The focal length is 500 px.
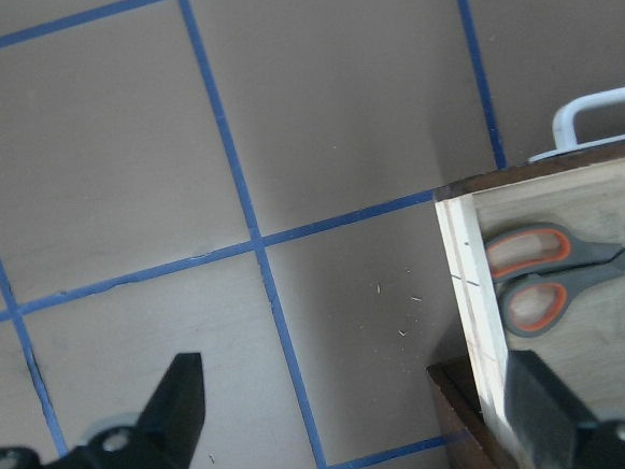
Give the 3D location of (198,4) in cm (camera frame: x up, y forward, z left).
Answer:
(21.9, 47.4, 10.9)

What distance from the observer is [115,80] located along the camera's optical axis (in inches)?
18.76

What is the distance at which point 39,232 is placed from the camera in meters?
0.479

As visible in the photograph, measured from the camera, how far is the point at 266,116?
474 mm

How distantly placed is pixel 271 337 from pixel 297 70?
0.838ft

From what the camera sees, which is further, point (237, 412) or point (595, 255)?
point (237, 412)

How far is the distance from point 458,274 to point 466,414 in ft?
0.398

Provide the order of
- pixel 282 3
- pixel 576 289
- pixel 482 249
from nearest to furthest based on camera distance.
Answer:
pixel 482 249 < pixel 576 289 < pixel 282 3

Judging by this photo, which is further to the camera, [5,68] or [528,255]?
[5,68]

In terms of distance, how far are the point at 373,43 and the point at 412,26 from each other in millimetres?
40

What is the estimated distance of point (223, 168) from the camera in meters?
0.475

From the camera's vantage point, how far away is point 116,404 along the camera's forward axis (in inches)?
18.87

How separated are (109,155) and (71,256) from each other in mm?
104

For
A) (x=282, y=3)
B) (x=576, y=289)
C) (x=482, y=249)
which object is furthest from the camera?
(x=282, y=3)

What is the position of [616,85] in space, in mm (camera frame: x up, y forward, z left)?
(142, 470, -289)

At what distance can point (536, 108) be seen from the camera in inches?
18.53

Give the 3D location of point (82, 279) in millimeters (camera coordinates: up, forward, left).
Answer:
(-43, 478, 221)

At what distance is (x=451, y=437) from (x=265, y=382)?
0.177m

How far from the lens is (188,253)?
0.476 metres

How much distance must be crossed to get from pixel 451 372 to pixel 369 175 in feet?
0.663

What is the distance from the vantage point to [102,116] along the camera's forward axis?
477mm

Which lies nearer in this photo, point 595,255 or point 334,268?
point 595,255

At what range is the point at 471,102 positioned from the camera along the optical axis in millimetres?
471
